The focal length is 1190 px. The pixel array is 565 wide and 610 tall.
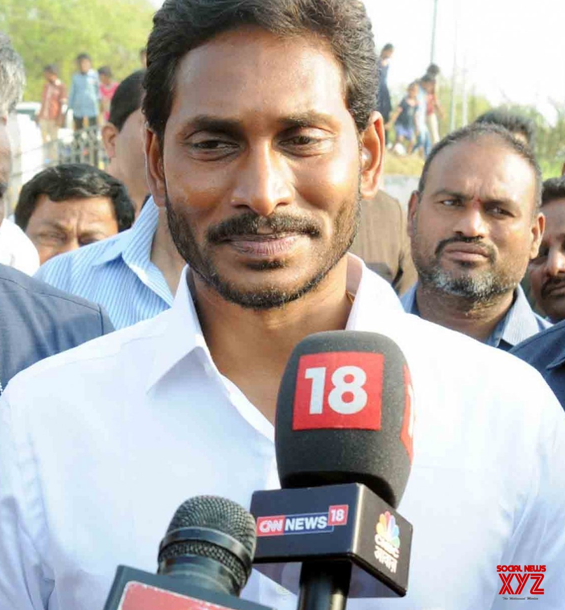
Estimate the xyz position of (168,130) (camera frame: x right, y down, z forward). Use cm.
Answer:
(-23, -35, 242)

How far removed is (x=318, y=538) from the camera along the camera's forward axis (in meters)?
1.51

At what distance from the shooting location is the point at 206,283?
91.8 inches

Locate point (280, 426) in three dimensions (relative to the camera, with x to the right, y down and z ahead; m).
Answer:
(0.00, 0.18, 1.75)

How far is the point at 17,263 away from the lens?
5093 mm

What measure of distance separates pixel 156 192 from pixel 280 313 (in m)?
0.45

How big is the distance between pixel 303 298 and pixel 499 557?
2.03ft

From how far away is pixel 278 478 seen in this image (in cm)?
214

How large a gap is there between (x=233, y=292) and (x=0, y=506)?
0.58 metres

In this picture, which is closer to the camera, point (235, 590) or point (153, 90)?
point (235, 590)

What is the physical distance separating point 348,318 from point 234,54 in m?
0.57

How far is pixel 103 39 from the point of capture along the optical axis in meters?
64.0

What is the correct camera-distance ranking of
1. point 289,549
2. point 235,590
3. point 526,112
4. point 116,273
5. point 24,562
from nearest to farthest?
1. point 235,590
2. point 289,549
3. point 24,562
4. point 116,273
5. point 526,112

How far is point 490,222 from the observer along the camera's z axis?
4.88m

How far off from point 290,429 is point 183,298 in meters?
0.72

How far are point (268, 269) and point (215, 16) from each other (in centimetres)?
52

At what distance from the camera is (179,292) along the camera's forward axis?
95.0 inches

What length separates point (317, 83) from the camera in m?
2.34

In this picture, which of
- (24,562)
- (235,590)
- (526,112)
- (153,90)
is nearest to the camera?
(235,590)

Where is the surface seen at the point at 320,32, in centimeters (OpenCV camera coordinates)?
(8, -55, 240)

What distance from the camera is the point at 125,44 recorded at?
2610 inches

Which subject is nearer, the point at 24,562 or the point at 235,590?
the point at 235,590

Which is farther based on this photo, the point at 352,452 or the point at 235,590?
the point at 352,452
